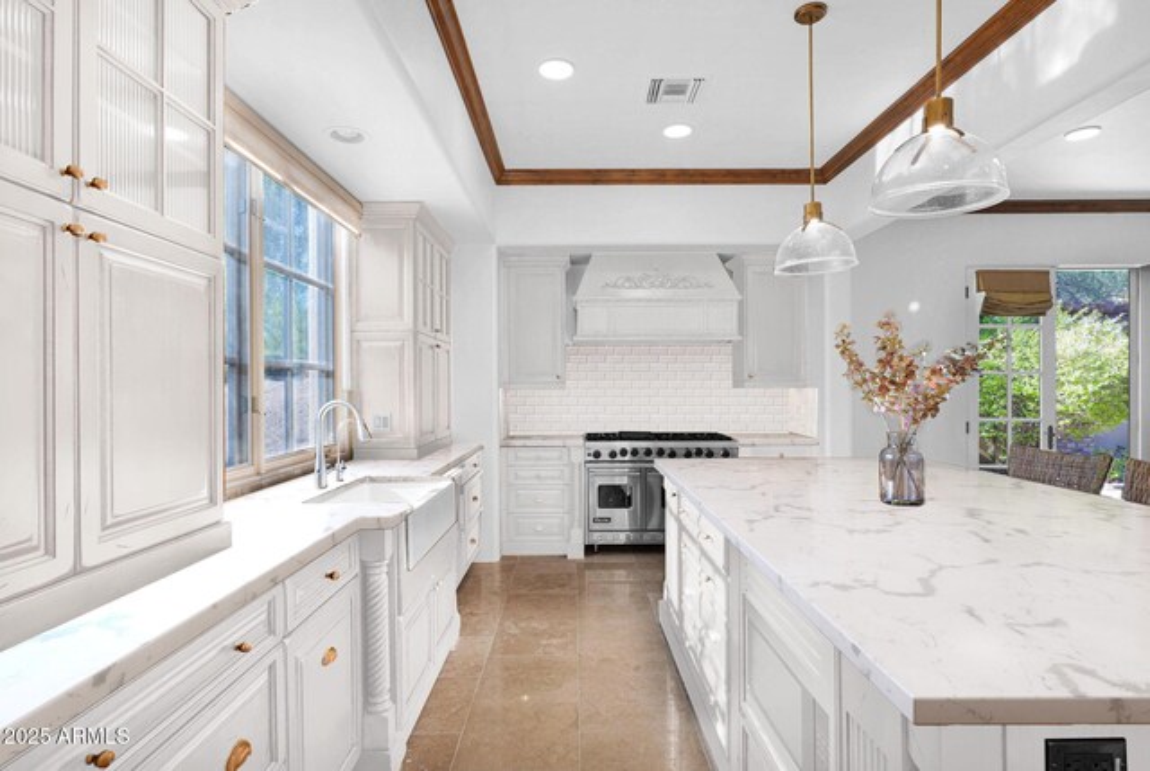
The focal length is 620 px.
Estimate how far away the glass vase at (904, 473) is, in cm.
202.5
